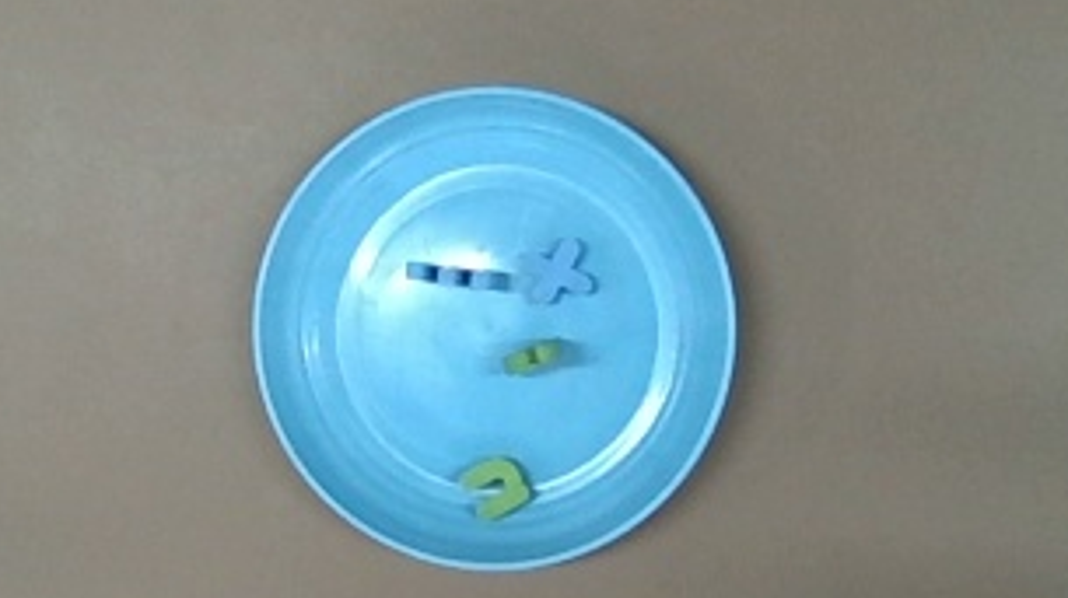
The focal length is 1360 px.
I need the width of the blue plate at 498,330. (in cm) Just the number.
20.2
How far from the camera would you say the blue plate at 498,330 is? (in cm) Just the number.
57.7
